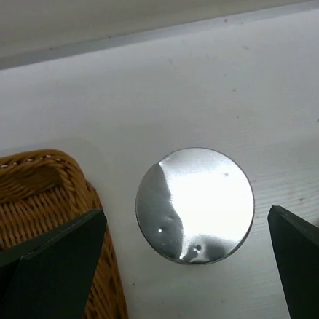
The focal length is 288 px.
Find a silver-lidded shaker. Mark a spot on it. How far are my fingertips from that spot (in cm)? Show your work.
Where the fingertips would meet: pixel (185, 214), depth ≈ 14.9 cm
Silver-lidded shaker: pixel (194, 204), depth ≈ 13.7 cm
Ahead = object depth - fingertip depth = 13.7 - 14.9 = -1.2 cm
Right of the fingertips ≈ 0.5 cm
Down from the fingertips ≈ -0.6 cm
Total distance = √(ahead² + right² + down²) = √((-1.2)² + 0.5² + (-0.6)²) = 1.4 cm
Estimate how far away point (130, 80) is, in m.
0.33
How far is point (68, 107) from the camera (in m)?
0.32
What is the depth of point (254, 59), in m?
0.33
